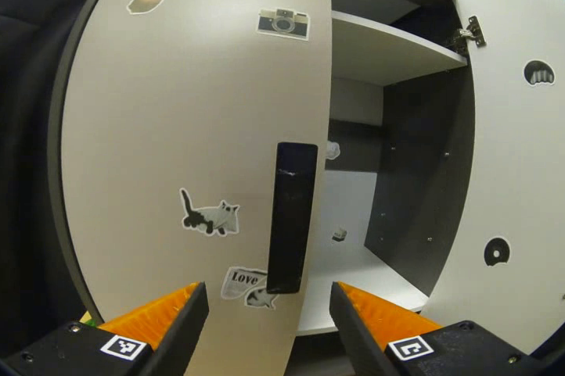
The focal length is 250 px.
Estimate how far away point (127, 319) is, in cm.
8.8
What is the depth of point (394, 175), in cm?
46.6
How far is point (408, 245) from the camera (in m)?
0.41
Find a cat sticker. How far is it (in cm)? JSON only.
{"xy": [213, 220], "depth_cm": 20.3}
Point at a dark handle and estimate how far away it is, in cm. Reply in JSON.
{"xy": [296, 153], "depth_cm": 16.8}
